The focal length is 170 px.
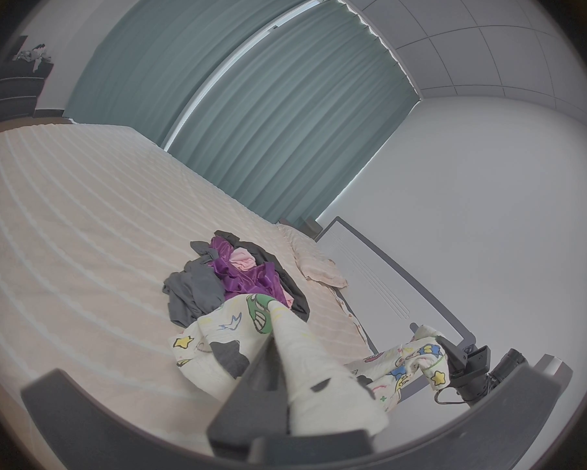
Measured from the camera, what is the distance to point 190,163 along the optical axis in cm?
138.0

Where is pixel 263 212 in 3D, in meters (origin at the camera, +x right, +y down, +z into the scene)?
(-0.333, -0.249, 1.828)

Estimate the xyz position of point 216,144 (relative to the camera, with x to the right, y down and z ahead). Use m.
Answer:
(-0.720, -0.853, 1.373)

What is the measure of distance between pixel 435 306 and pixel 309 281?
2.417ft

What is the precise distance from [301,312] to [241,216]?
0.76 meters

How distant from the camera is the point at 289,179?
5.665ft

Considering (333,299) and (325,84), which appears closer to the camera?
(333,299)

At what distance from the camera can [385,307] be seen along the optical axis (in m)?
0.88

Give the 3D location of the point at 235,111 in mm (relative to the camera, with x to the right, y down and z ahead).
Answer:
(-528, -1131, 1276)

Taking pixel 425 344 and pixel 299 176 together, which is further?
pixel 299 176

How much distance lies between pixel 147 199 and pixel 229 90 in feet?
4.42

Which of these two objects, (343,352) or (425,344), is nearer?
(425,344)

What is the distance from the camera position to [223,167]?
4.904 ft

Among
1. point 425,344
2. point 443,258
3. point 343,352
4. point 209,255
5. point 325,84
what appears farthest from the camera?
point 325,84

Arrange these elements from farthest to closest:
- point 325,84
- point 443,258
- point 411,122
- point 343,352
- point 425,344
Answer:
1. point 411,122
2. point 325,84
3. point 443,258
4. point 343,352
5. point 425,344

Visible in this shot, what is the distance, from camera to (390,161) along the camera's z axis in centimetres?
151.2

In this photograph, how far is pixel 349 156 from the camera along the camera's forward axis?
5.719 feet

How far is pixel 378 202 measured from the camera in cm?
138.9

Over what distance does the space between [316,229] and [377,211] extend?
2.158ft

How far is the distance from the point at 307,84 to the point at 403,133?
1.19 m

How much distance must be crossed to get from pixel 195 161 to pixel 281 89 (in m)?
1.06

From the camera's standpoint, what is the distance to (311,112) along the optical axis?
1.44 m

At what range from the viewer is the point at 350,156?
1748 mm
